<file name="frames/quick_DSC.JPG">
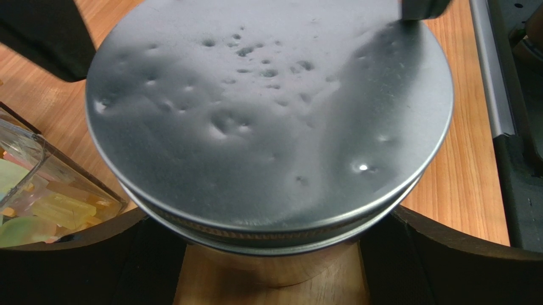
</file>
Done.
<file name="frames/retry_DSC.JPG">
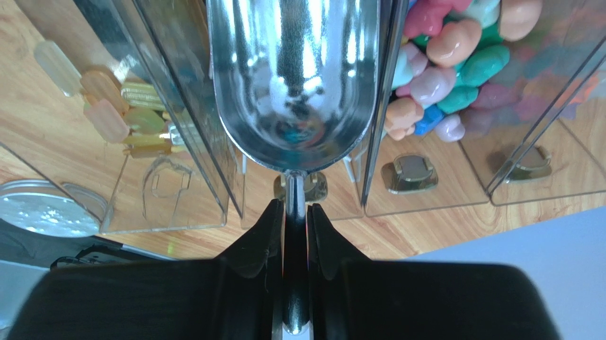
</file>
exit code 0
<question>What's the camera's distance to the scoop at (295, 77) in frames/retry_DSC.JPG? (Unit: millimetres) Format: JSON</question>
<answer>{"answer_mm": 116}</answer>
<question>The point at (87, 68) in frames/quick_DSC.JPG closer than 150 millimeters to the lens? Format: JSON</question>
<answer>{"answer": true}</answer>
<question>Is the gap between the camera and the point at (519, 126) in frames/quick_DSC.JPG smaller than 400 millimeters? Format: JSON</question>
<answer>{"answer": true}</answer>
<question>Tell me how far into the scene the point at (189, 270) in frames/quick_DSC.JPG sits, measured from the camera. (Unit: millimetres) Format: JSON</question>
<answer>{"answer_mm": 135}</answer>
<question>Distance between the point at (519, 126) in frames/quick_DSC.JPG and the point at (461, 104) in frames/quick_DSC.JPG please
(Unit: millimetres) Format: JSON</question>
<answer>{"answer_mm": 35}</answer>
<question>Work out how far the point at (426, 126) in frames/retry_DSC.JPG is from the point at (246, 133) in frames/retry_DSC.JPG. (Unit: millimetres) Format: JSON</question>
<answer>{"answer_mm": 133}</answer>
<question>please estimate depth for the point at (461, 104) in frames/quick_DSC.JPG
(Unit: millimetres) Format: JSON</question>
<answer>{"answer_mm": 184}</answer>
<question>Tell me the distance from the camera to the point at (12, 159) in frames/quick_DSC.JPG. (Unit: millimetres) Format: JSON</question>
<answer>{"answer_mm": 148}</answer>
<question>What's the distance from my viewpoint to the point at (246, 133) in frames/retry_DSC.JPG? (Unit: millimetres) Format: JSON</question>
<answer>{"answer_mm": 120}</answer>
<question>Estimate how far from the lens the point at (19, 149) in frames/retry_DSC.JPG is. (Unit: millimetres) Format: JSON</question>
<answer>{"answer_mm": 218}</answer>
